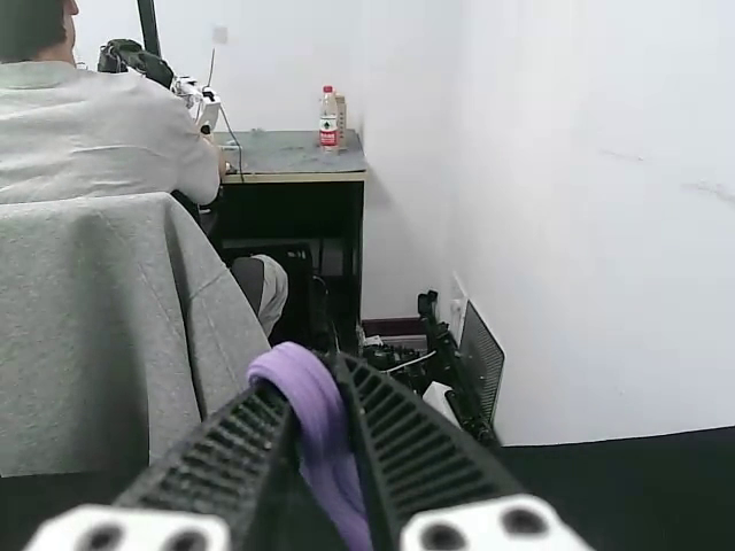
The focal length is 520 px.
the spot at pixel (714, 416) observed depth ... 0.59 m.
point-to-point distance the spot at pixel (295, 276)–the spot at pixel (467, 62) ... 0.88 m.
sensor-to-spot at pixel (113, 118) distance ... 0.83 m.
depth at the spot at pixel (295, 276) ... 1.82 m.
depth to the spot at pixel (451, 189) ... 1.67 m.
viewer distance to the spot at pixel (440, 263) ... 1.85 m.
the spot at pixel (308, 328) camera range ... 1.91 m.
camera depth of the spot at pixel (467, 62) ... 1.46 m.
